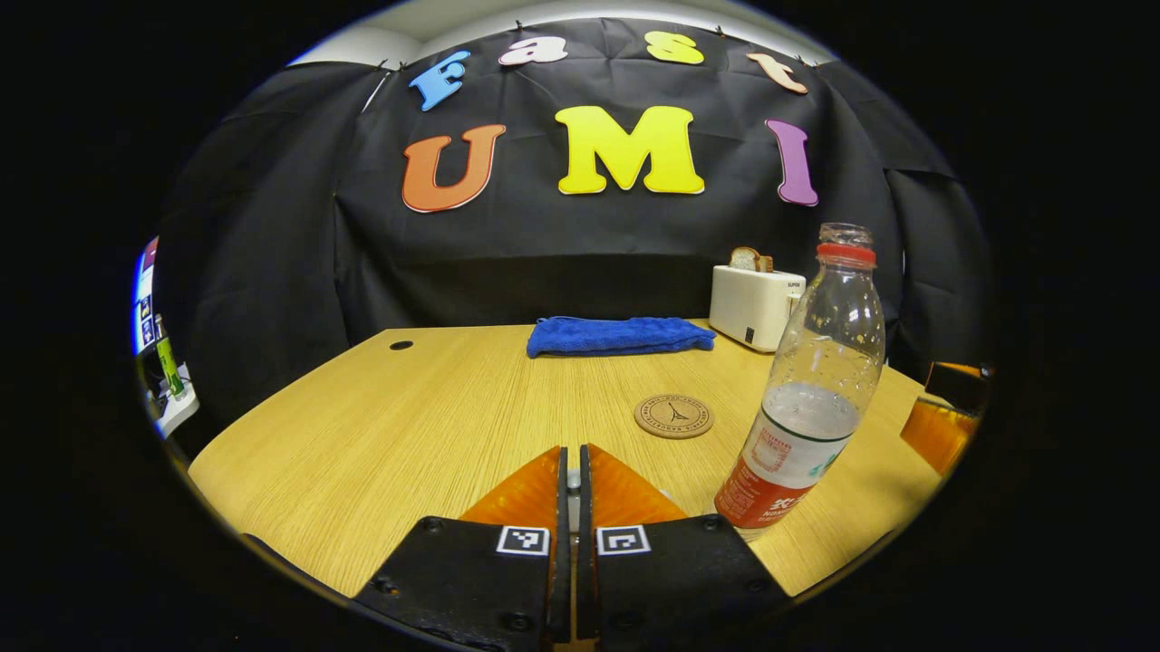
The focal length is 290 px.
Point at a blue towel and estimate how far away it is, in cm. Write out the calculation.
Pixel: (565, 336)
Opposite edges: (529, 338), (713, 331)
Size in the image = sqrt((713 - 529)^2 + (338 - 331)^2) = 184 px
Physical size ≈ 34.3 cm
Depth = focal length * physical size / size in the image = 290 * 34.3 / 184 = 54.1 cm
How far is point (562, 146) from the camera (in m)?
0.57
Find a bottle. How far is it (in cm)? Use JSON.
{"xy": [807, 451], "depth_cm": 8.8}
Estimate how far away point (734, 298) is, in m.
0.50
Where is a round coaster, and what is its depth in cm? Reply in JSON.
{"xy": [674, 415], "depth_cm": 29.6}
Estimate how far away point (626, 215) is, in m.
0.59
